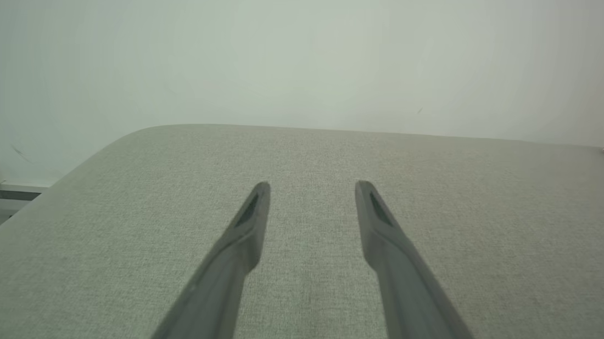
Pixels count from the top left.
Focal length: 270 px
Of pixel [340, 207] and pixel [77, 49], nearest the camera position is pixel [340, 207].
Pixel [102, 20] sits 56.4 centimetres from the camera.
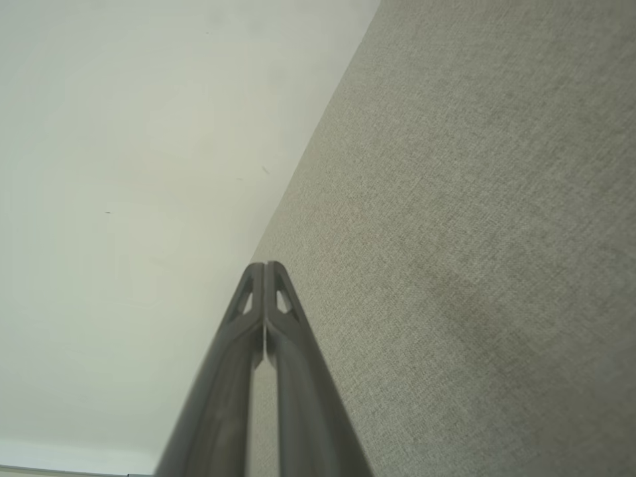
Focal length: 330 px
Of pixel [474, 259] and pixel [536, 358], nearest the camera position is pixel [536, 358].
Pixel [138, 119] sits 43.6 centimetres from the camera.
